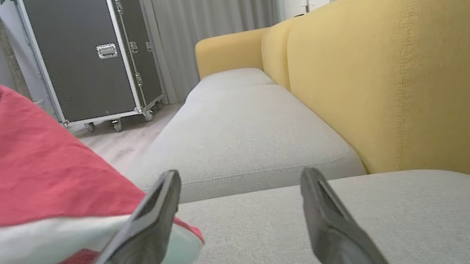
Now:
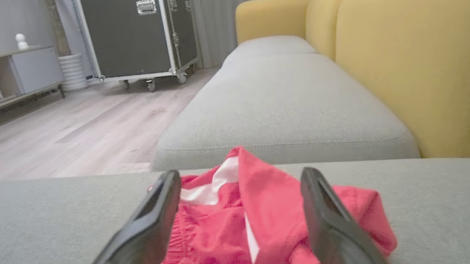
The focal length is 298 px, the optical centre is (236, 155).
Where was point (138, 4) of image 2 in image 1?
[98, 49]
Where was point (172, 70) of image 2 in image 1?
[137, 109]
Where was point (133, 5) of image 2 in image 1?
[94, 50]
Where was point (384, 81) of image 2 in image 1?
[330, 106]
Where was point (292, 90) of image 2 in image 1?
[248, 121]
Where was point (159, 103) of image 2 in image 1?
[127, 142]
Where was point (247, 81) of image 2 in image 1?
[207, 117]
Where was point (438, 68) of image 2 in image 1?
[368, 94]
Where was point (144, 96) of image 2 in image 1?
[110, 136]
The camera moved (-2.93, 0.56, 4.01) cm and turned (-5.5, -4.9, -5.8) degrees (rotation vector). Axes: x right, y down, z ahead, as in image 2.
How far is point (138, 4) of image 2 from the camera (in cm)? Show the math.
Same point in image 1: (98, 49)
Lens distortion: small
Corrected for the turn = (98, 49) rotated by (5.5, 4.9, 5.8) degrees = (136, 7)
Shift in y = 7 − 4 = 3 px, too small to triangulate
Depth ≈ 232.6 cm
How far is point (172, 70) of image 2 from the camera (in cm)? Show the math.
Same point in image 1: (137, 109)
Lens distortion: small
Corrected for the turn = (137, 109) rotated by (5.5, 4.9, 5.8) degrees = (169, 72)
Shift in x = 169 − 172 = -3 px, too small to triangulate
Depth ≈ 253.0 cm
